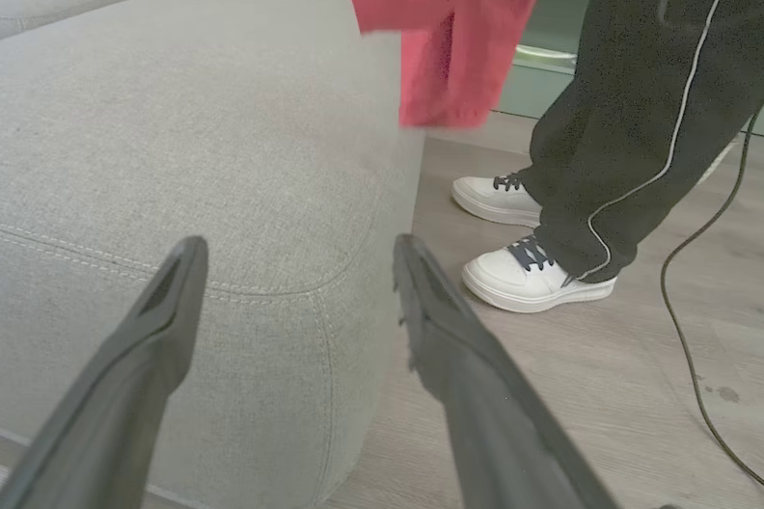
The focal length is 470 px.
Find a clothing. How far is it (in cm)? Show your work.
Pixel: (661, 97)
Edge pixels: (579, 53), (746, 121)
Span in the image = sqrt((746 - 579)^2 + (121 - 53)^2) = 180 px
True span: about 22.2 cm
Distance = focal length * true span / span in the image = 470 * 22.2 / 180 = 58.0 cm
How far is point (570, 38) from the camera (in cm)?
153.1
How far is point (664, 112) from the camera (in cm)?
57.9
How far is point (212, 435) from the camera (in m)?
0.325
